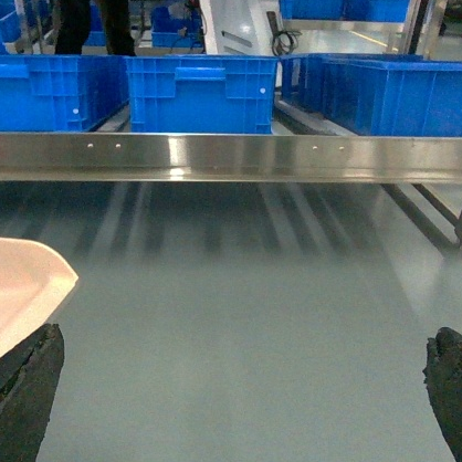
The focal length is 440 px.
how far left or right do the fingers have to go to be in line with the tray @ (13, 282)
Reply in plain English.
=> Just about 6 in to the left.
fingertips to the tray @ (13, 282), forward component along the gripper's pointing direction only? Reply in plain English.
=> Approximately 7 in.
